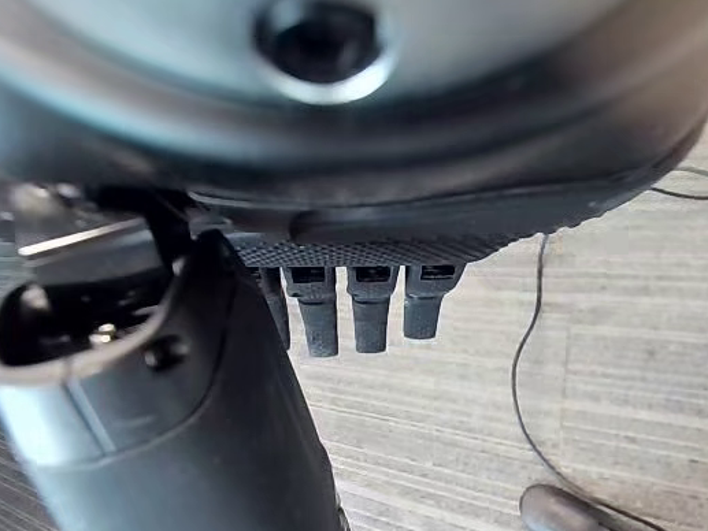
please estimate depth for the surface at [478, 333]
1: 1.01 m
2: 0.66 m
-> 2
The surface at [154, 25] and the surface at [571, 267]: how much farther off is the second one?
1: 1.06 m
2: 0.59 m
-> 2
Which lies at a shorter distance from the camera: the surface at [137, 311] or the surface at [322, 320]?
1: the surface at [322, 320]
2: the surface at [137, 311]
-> 2
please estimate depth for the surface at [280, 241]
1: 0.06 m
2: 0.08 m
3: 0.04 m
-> 2
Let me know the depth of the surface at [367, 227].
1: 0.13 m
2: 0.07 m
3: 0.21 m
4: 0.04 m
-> 2
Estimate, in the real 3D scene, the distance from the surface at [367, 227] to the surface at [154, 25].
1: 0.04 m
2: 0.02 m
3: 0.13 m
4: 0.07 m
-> 1
